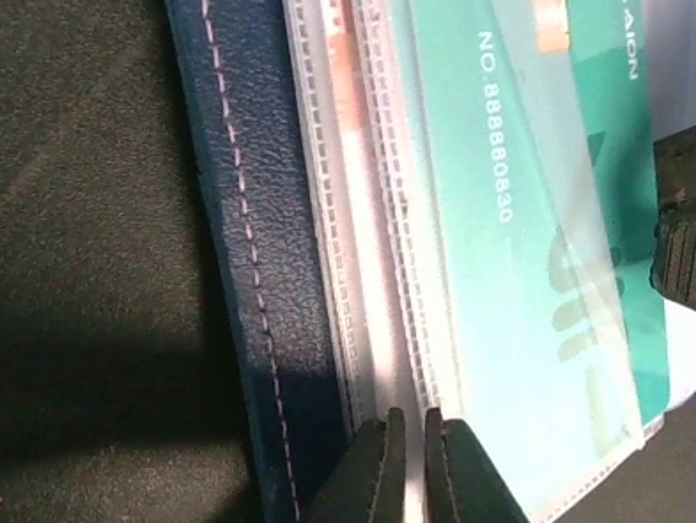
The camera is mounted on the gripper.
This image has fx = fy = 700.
[request] depth from camera for the spot at pixel (688, 137)
A) 0.19 m
B) 0.12 m
[reply] B
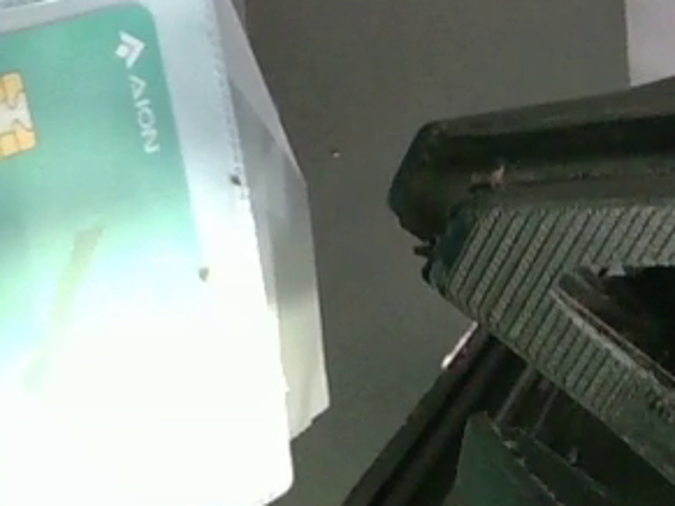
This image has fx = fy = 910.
[request] depth from camera for the spot at pixel (518, 237)
A) 0.12 m
B) 0.06 m
C) 0.01 m
D) 0.03 m
[reply] A
